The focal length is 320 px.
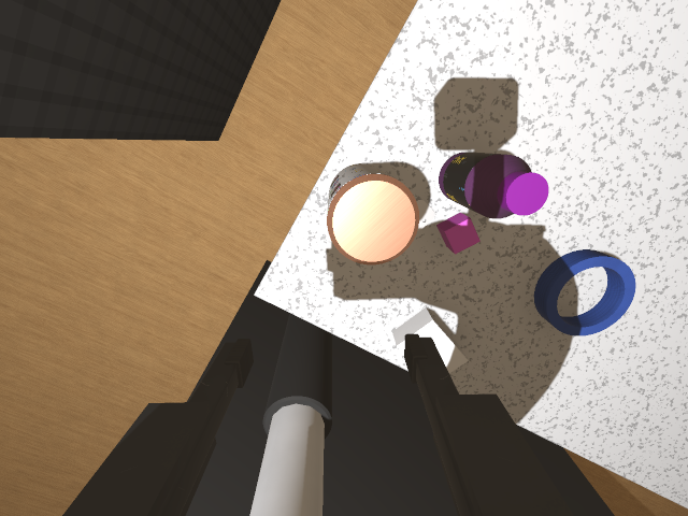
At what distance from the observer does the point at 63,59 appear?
41.7 cm

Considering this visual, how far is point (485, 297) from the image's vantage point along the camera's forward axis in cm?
38.5

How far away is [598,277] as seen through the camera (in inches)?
15.01

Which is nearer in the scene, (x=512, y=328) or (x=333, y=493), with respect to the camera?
(x=512, y=328)

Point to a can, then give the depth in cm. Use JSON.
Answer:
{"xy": [371, 215], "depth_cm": 22.2}

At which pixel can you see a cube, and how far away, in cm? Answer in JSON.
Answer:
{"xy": [458, 232], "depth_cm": 32.7}

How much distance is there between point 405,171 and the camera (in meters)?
0.332

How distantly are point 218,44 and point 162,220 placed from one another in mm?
703

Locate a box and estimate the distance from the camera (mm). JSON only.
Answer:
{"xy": [440, 338], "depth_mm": 366}

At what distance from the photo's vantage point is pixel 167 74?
2.118ft

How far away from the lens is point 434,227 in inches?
13.91

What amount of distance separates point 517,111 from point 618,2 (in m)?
0.117

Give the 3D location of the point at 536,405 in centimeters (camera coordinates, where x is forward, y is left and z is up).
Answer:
(44.5, -26.8, -20.5)

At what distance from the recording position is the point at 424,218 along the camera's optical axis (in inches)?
13.65

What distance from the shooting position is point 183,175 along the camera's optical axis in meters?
1.175

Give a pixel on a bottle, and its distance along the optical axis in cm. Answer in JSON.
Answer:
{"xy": [492, 184], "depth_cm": 24.1}

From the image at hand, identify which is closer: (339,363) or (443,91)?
(443,91)

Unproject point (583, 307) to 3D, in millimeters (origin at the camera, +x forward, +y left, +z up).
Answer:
(394, -294, -61)

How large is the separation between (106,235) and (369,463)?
1.235m

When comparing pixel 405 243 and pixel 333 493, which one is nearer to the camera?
pixel 405 243

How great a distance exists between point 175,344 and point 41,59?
125.7 cm
